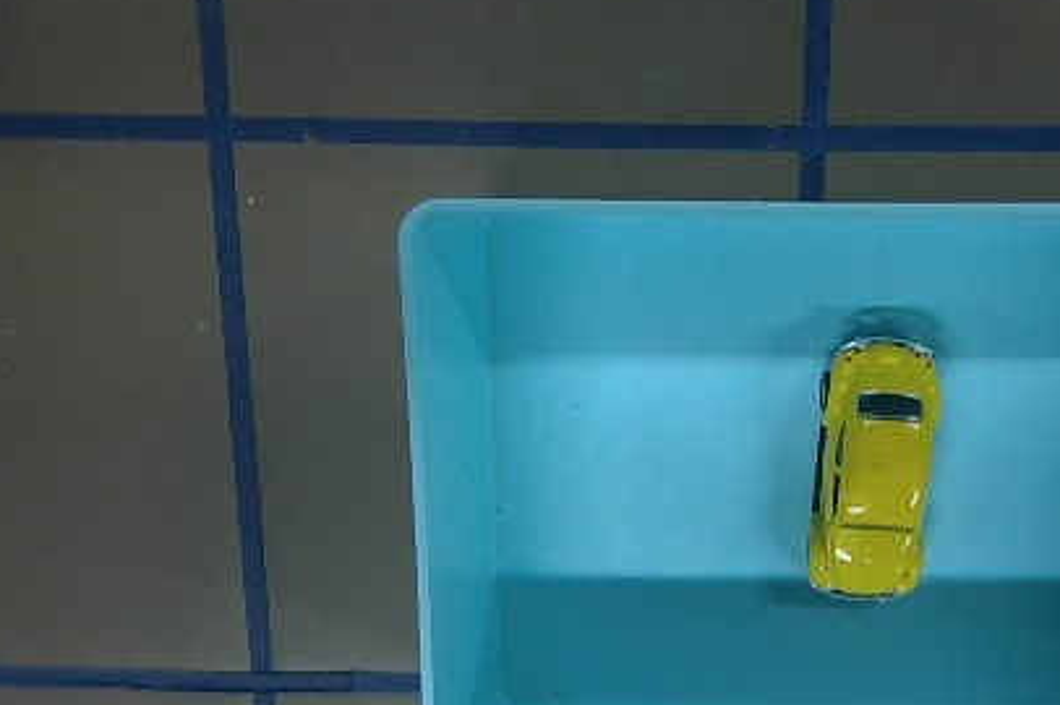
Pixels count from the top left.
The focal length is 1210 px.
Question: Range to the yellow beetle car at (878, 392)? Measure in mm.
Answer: The yellow beetle car at (878, 392) sits 478 mm from the camera.

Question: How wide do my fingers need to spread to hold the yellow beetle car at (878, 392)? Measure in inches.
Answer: The true width of the yellow beetle car at (878, 392) is 1.8 in.

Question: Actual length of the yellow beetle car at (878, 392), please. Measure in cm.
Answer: Judging from the image, the yellow beetle car at (878, 392) is about 11.0 cm long.

